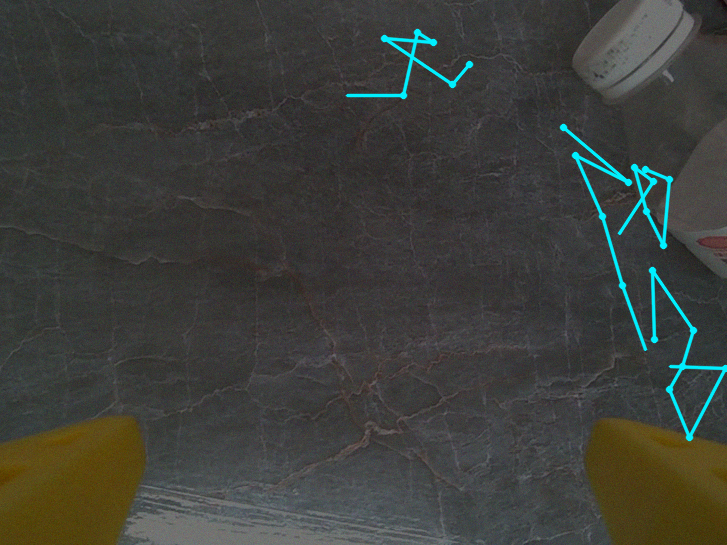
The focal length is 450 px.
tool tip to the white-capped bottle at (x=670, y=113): 7.5 inches.
